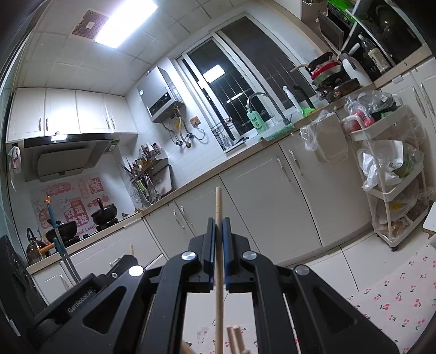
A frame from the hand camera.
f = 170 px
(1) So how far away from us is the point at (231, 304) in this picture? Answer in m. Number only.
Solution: 0.85
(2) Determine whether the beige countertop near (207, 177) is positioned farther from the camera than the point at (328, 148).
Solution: yes
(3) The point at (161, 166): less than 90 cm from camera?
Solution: no
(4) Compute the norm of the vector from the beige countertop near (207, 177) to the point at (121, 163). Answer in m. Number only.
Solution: 1.37
